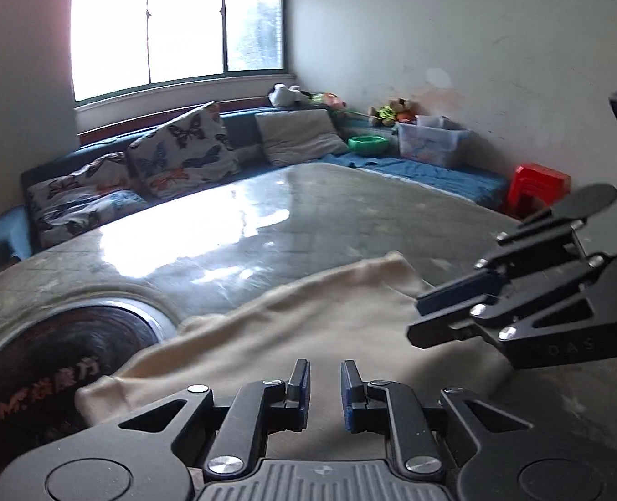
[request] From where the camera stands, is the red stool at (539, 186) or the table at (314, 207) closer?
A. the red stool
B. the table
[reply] B
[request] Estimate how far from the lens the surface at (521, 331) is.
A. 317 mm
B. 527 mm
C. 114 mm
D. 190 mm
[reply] C
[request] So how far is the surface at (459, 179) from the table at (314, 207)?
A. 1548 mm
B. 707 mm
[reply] A
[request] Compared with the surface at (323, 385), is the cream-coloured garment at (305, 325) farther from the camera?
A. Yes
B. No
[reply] A
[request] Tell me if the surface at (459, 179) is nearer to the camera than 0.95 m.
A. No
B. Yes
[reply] A
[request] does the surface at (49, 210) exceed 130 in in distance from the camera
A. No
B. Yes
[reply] A
